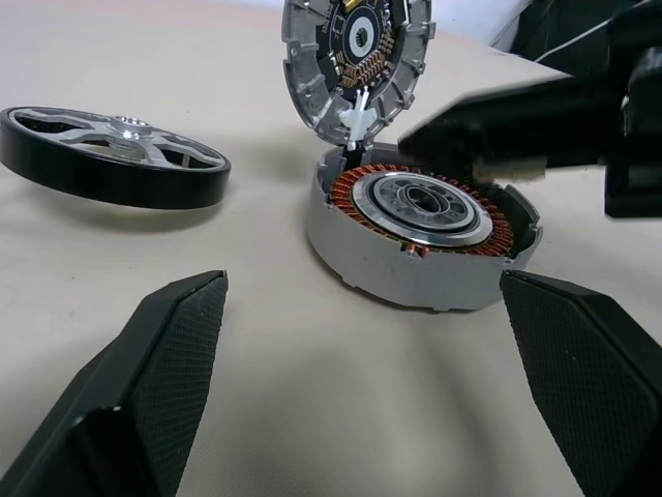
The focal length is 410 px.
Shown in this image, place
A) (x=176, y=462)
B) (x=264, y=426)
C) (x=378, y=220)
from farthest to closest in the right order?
(x=378, y=220) > (x=264, y=426) > (x=176, y=462)

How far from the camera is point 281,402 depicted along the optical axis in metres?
0.110

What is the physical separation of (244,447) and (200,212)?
0.108 metres

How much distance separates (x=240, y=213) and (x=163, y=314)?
0.375 feet

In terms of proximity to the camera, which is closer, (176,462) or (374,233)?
(176,462)

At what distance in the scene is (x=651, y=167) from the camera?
0.377 feet

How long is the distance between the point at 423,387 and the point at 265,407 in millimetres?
49

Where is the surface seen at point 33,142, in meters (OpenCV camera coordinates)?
(-0.095, -0.035, 0.128)

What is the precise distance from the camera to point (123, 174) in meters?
0.132

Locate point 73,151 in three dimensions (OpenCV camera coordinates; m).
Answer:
(-0.081, -0.032, 0.128)

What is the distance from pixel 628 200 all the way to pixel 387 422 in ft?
0.319

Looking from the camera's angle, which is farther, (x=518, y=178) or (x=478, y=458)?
(x=518, y=178)

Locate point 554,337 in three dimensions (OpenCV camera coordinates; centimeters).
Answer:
(4.5, 1.7, 7.9)

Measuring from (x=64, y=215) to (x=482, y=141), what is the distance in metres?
0.162

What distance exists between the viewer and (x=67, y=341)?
113 millimetres

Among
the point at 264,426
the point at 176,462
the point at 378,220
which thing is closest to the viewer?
the point at 176,462

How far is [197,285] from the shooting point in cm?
8.5

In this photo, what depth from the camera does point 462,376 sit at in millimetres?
130

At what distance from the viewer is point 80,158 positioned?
128 mm

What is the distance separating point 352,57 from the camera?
0.562ft

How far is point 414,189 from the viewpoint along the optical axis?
17.7 cm

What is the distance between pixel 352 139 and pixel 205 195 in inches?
2.77

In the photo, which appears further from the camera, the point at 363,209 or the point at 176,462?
the point at 363,209
